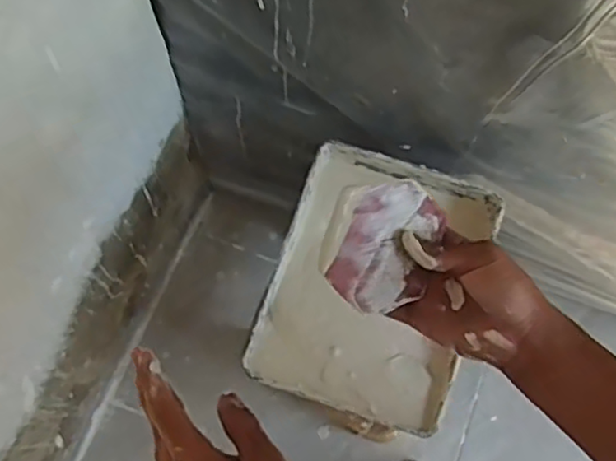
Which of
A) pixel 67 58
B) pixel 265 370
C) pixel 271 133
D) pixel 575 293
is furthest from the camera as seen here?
pixel 575 293

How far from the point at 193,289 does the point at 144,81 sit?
1.894 feet

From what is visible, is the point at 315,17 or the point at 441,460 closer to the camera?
the point at 315,17

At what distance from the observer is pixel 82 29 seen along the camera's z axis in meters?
0.713

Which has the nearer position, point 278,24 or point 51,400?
point 278,24

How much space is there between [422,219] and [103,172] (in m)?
0.547

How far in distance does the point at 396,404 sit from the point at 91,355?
548 millimetres

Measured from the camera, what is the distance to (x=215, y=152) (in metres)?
1.219

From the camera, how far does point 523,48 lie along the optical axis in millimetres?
670

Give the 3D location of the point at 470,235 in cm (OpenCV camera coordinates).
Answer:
(23.5, 0.7, 94.8)

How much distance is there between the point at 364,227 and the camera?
0.474 m

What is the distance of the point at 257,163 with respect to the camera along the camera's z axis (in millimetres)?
1205

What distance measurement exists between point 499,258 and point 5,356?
2.121 ft

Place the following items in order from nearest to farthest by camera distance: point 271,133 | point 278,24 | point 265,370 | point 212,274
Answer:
point 278,24 → point 265,370 → point 271,133 → point 212,274

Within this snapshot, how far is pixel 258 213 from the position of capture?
1424 millimetres

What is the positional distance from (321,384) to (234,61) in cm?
45.6

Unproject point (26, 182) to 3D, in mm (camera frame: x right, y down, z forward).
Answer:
(-310, -53, 722)

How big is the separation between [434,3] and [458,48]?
0.232 ft

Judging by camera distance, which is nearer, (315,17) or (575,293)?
(315,17)

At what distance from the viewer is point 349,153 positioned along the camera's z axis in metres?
0.942

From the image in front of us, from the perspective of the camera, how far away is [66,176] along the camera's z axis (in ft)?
2.589

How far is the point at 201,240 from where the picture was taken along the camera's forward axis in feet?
4.597

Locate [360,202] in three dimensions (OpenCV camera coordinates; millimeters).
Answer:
(37, -20, 466)
